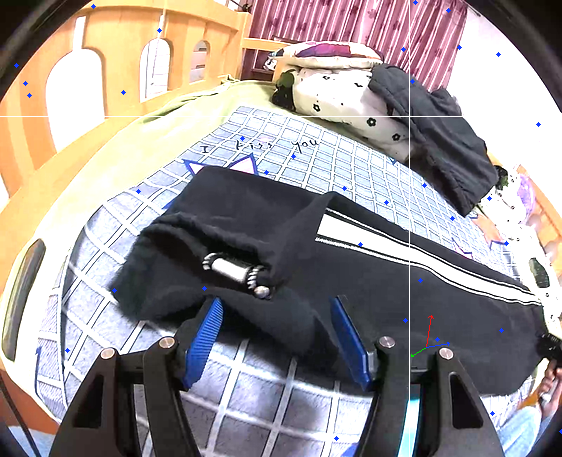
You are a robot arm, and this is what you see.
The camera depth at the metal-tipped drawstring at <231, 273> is 16.1 cm.
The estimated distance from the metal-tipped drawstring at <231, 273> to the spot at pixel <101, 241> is 14.7 cm.
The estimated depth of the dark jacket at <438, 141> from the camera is 40.4 cm.
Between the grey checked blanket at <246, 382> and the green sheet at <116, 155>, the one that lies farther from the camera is the green sheet.
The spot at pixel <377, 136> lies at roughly 52.3 cm from the camera.
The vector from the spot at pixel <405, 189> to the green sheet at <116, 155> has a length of 59.6 cm.
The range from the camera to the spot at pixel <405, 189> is 42.3 cm.
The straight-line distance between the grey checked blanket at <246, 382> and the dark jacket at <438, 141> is 64.3 cm.
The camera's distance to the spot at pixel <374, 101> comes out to 45.8 cm.
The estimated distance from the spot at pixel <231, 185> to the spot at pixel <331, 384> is 23.4 cm.
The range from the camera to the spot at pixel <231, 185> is 25.0 cm.
